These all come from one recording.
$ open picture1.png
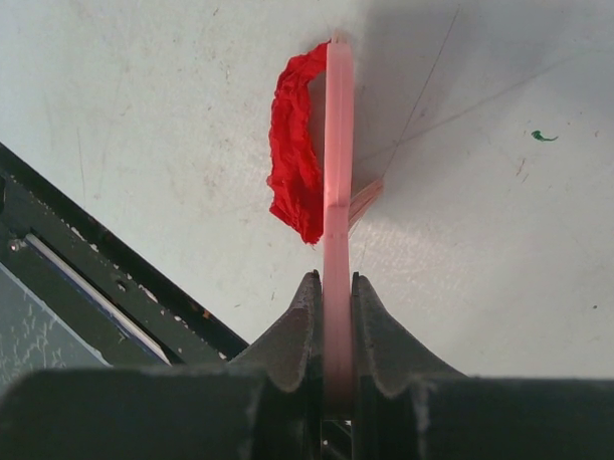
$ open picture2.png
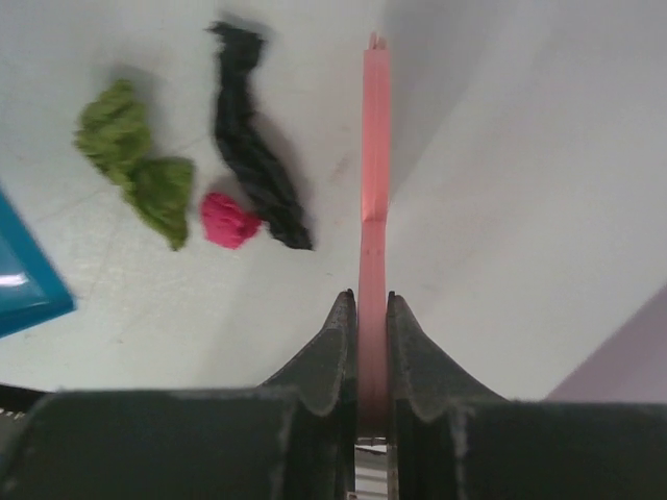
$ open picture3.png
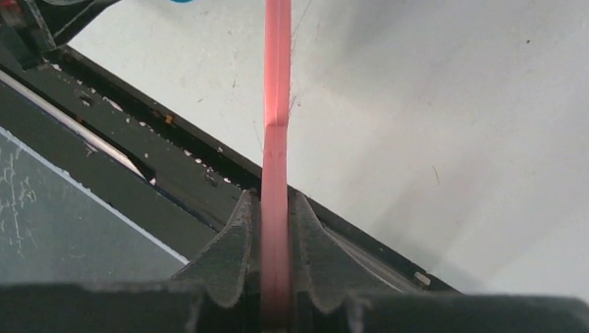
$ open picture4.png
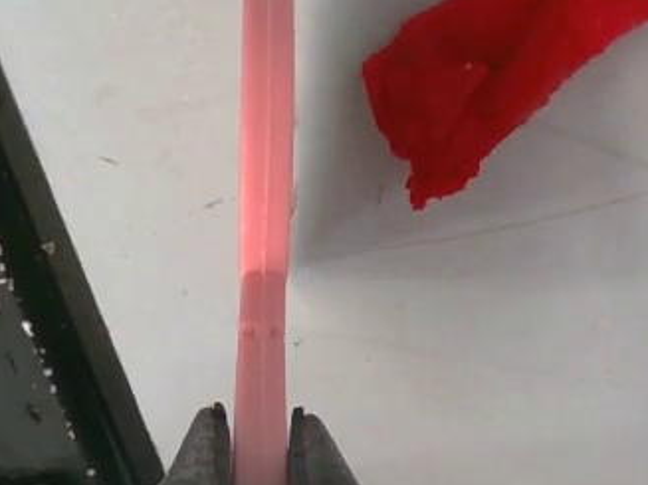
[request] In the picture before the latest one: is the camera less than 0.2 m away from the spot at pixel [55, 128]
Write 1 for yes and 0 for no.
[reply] 0
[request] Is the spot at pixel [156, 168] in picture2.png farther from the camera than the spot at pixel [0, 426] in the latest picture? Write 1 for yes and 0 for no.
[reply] 0
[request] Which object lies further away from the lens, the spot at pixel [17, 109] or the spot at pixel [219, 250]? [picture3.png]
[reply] the spot at pixel [17, 109]
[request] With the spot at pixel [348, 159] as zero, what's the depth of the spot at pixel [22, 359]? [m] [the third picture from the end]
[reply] 0.068 m
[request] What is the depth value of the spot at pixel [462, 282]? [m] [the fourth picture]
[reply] 0.294 m
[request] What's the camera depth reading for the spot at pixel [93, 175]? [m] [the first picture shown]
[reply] 0.402 m
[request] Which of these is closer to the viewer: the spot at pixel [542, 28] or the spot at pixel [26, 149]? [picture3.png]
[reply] the spot at pixel [542, 28]
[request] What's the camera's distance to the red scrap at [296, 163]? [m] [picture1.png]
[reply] 0.266 m
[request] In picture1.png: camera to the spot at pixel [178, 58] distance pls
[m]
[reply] 0.317 m
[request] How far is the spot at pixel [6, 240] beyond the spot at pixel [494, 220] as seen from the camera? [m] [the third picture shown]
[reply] 0.250 m
